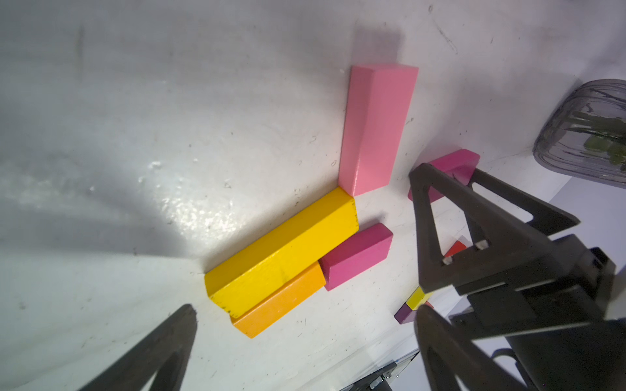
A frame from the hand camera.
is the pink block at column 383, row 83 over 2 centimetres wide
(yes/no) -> yes
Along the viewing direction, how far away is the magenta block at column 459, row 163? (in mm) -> 173 millimetres
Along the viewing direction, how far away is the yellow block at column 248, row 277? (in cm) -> 11.3 centimetres
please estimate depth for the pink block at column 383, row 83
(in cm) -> 9.4 centimetres
